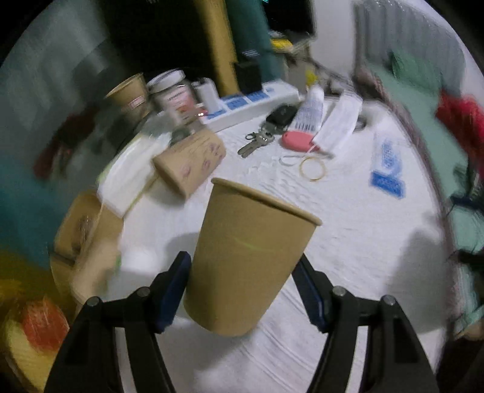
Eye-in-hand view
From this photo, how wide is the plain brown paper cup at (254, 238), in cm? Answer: Somewhere near 5.4 centimeters.
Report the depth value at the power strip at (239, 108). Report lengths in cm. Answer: 28.9 centimeters, roughly.
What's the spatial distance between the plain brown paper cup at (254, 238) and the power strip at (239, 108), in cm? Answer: About 27.4 centimeters.
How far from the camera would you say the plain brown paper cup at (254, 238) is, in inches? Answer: I'd say 3.4 inches.
